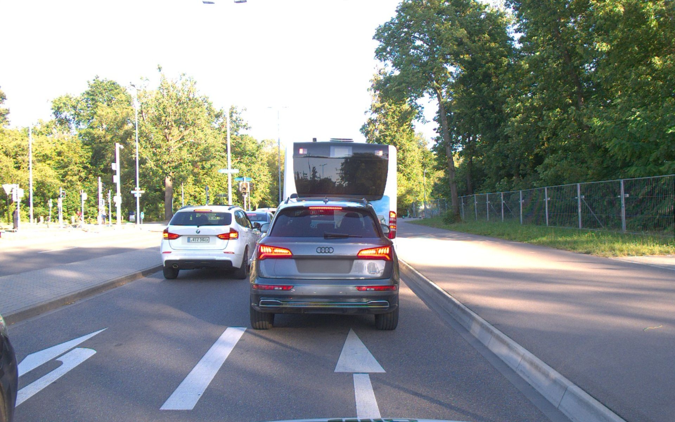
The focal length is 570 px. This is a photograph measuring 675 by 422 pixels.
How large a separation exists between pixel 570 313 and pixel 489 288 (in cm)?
240

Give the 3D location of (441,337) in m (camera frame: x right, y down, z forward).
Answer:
(1.17, 1.48, 6.77)

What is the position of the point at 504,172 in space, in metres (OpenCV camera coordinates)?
(10.81, -2.22, 38.04)

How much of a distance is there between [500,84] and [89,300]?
114 feet

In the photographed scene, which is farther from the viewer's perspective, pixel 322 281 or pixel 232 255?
pixel 232 255

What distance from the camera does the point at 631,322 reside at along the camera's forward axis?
6.55 metres

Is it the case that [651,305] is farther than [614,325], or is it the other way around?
[651,305]

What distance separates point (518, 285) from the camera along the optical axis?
971cm

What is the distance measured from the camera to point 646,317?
6771 millimetres

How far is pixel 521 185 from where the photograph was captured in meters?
33.1

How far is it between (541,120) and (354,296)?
30.5m

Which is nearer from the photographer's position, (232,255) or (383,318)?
(383,318)

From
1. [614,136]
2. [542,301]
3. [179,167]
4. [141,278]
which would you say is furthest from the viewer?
[179,167]

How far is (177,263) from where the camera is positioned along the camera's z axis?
453 inches

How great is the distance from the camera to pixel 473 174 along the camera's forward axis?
53.0 meters

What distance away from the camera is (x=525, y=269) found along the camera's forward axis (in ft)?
39.5

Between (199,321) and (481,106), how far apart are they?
118 ft

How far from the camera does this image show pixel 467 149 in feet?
152

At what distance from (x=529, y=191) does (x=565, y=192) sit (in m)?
6.23

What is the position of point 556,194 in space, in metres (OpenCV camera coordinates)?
(10.62, -0.62, 28.20)

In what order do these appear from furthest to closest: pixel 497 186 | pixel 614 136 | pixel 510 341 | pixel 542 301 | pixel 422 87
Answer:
1. pixel 422 87
2. pixel 497 186
3. pixel 614 136
4. pixel 542 301
5. pixel 510 341

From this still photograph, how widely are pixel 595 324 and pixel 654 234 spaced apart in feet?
43.2

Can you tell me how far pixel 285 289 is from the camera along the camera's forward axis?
6.47m
